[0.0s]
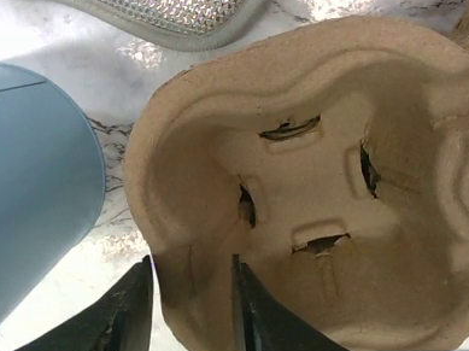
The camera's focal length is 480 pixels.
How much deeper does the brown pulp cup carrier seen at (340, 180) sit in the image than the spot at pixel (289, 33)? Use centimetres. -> 4.9cm.
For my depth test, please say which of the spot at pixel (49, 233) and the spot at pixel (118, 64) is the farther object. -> The spot at pixel (118, 64).
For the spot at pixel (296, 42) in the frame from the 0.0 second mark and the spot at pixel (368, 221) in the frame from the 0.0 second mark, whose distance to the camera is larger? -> The spot at pixel (368, 221) in the frame from the 0.0 second mark.
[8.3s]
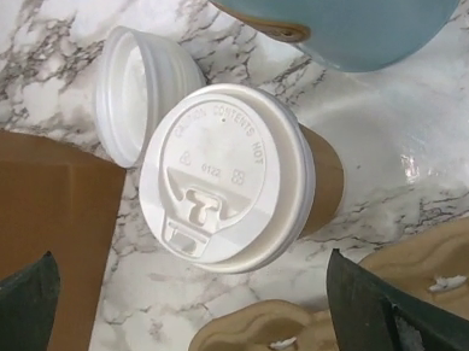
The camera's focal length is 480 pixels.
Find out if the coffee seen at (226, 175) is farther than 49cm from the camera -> Nope.
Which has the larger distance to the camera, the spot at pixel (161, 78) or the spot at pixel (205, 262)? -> The spot at pixel (161, 78).
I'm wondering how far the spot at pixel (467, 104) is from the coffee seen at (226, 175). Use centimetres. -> 13.6cm.
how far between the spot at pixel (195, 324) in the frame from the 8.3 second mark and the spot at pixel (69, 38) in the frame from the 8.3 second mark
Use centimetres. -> 27.6cm.
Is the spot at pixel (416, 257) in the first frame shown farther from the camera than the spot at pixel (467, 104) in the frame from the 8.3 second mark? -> Nope.
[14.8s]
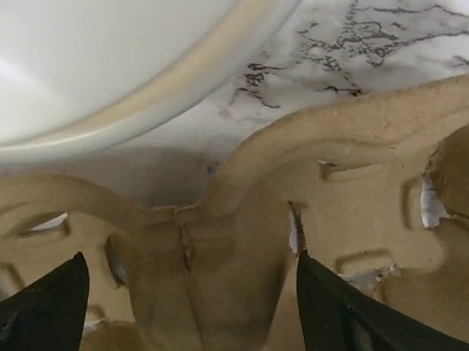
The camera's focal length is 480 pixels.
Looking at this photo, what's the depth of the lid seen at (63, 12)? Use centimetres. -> 4.5cm.
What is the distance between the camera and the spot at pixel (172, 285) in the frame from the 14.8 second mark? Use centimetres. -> 12.5cm.
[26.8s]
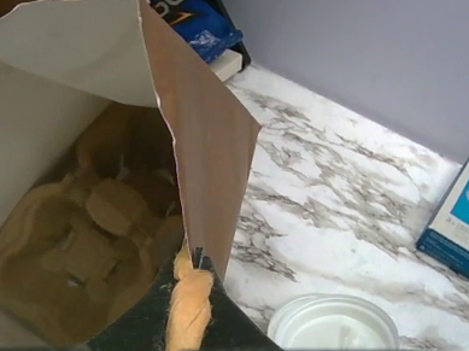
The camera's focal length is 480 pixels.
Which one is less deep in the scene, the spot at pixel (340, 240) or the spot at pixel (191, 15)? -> The spot at pixel (340, 240).
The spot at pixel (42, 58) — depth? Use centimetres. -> 15.3cm.
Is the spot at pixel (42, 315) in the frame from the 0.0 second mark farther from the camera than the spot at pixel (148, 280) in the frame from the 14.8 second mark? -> Yep.
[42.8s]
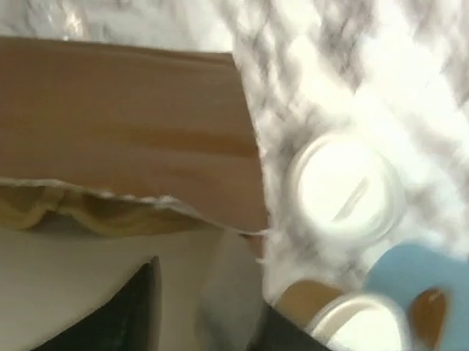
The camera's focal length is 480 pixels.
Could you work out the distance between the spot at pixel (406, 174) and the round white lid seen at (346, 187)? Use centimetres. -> 10.2cm.
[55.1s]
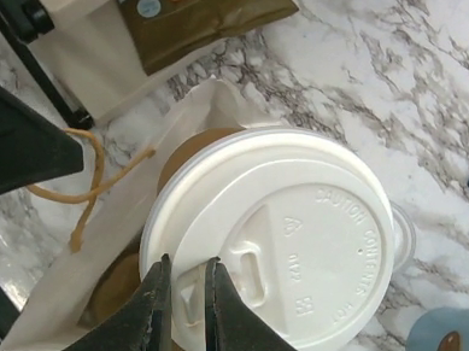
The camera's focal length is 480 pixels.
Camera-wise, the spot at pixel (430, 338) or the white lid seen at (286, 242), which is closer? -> The white lid seen at (286, 242).
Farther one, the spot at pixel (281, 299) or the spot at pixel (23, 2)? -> The spot at pixel (23, 2).
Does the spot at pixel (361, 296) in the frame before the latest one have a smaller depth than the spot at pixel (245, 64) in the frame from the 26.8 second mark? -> Yep.
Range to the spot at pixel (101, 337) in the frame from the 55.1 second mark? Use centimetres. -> 8.4cm.
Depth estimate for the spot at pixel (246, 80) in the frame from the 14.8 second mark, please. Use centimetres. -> 14.9cm.
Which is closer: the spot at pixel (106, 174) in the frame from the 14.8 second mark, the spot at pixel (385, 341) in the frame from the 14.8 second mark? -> The spot at pixel (385, 341) in the frame from the 14.8 second mark.
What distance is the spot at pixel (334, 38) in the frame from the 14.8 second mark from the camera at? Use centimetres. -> 14.6cm.
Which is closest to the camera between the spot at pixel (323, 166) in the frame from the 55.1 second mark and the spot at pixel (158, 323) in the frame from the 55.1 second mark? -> The spot at pixel (158, 323) in the frame from the 55.1 second mark.
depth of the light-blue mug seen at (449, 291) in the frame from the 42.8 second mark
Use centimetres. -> 39.8cm.
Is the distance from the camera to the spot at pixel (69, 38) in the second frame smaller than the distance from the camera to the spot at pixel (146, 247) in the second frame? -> Nope.
